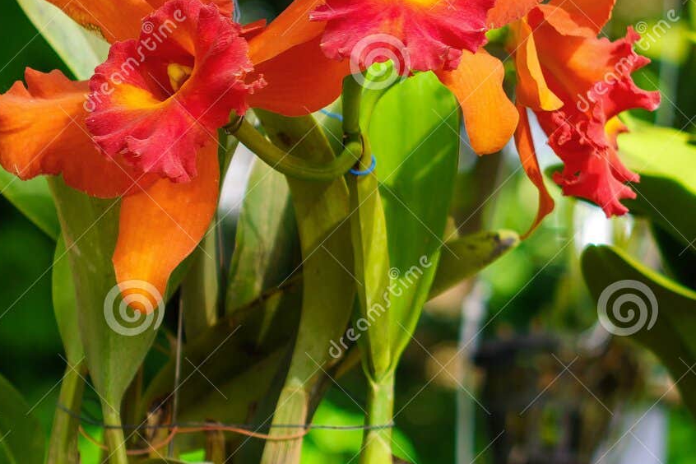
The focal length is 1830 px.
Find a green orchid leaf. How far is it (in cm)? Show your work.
Position in the image: (412, 188)
Endpoints: (393, 364), (418, 74)
Apparent size = sqrt((418 - 393)^2 + (364 - 74)^2) = 291 px
Real size: about 10.8 cm
Depth = focal length * real size / apparent size = 1830 * 10.8 / 291 = 67.9 cm
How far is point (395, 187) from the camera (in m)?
0.678
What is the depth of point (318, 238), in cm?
68.1
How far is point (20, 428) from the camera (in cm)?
72.7
